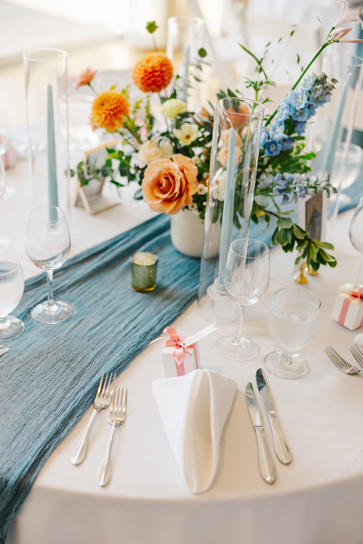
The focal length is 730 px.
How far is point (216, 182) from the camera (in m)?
1.272
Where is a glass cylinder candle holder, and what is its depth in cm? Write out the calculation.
Position in the image: (227, 197)
Opposite edges: (211, 321), (242, 99)
Apparent size = √((242 - 211)² + (321 - 99)²) = 224 px
Physical size ≈ 38.9 cm
Depth = focal length × physical size / apparent size = 730 × 38.9 / 224 = 126.8 cm
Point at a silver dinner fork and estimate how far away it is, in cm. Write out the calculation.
Position in the image: (114, 422)
Opposite edges: (101, 486), (123, 388)
Apparent size = √((123 - 101)² + (486 - 388)²) = 100 px
Physical size ≈ 14.9 cm
Depth = focal length × physical size / apparent size = 730 × 14.9 / 100 = 108.8 cm
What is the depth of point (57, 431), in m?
1.080
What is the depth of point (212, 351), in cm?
126.4
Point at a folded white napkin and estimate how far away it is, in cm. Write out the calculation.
Position in the image: (194, 421)
Opposite edges: (194, 370), (197, 492)
Apparent size = √((197 - 194)² + (492 - 370)²) = 122 px
Physical size ≈ 17.8 cm
Depth = focal length × physical size / apparent size = 730 × 17.8 / 122 = 106.5 cm
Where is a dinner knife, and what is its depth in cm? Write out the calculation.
Position in the image: (260, 438)
Opposite edges: (249, 382), (270, 483)
Apparent size = √((270 - 249)² + (483 - 382)²) = 103 px
Physical size ≈ 15.1 cm
Depth = focal length × physical size / apparent size = 730 × 15.1 / 103 = 107.0 cm
